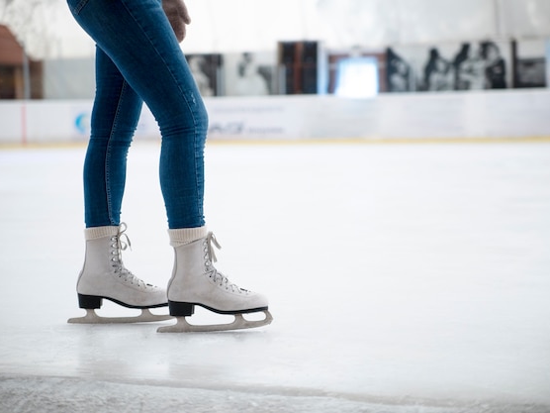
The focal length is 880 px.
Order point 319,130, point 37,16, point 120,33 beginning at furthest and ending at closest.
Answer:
point 37,16
point 319,130
point 120,33

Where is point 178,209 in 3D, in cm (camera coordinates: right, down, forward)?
(-20, 1, 181)

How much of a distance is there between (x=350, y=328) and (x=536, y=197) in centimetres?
346

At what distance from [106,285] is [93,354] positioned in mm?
353

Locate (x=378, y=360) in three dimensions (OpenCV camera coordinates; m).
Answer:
(0.19, 0.28, 1.61)

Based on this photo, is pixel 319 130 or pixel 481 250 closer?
pixel 481 250

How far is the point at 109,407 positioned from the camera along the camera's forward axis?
4.46 ft

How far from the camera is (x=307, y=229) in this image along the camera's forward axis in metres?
3.88

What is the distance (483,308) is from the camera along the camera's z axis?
83.2 inches

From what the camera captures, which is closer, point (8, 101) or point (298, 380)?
point (298, 380)

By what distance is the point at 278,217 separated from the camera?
14.5ft

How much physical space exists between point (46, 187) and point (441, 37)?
40.3 feet

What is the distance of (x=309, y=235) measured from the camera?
3682 mm

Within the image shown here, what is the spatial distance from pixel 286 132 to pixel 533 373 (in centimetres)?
1273

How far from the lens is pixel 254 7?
17.0m

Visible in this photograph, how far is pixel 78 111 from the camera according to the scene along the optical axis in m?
14.7

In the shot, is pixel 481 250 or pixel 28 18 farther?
pixel 28 18

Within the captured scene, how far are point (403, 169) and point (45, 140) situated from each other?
8.74 metres

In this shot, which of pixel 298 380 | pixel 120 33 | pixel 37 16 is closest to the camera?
pixel 298 380

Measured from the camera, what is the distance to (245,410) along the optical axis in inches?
51.8

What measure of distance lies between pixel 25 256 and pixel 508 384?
216cm

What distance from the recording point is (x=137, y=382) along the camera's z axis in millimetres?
1444

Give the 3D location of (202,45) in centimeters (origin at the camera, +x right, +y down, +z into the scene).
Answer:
(-142, -315, 1710)
